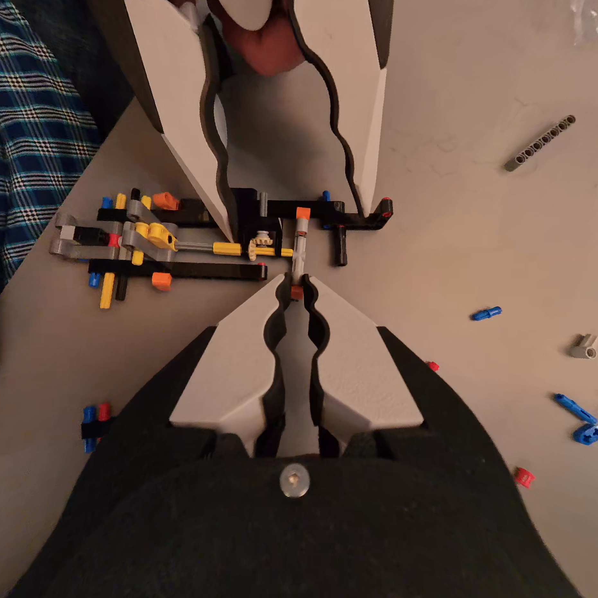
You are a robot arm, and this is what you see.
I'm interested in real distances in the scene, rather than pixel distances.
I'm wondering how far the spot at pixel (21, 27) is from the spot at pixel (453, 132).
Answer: 291 mm.
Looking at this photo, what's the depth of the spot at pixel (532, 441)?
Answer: 156 mm.
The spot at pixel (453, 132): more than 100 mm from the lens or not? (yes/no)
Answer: Yes.
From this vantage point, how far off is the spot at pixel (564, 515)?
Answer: 151 mm.
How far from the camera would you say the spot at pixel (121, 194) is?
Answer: 158 mm.
